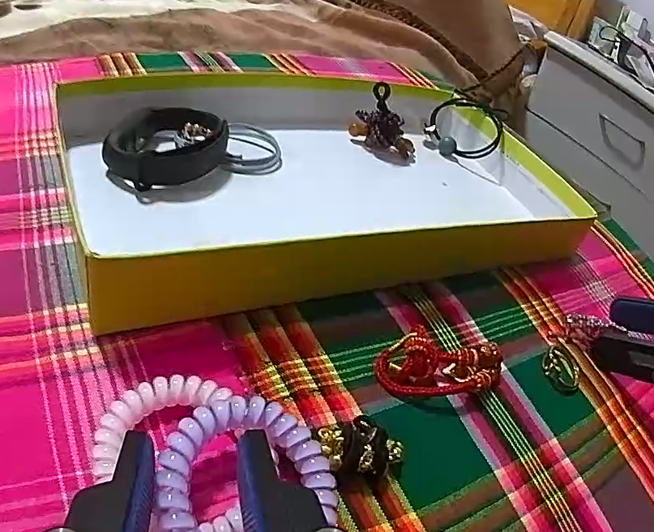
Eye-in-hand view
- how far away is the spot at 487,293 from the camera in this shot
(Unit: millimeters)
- 233 mm
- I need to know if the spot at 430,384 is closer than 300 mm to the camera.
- Yes
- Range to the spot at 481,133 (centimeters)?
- 34.5 cm
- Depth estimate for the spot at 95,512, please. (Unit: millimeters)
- 75 mm
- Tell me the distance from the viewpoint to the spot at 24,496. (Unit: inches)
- 4.1 in
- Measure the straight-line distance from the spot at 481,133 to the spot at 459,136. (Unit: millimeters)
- 22 mm
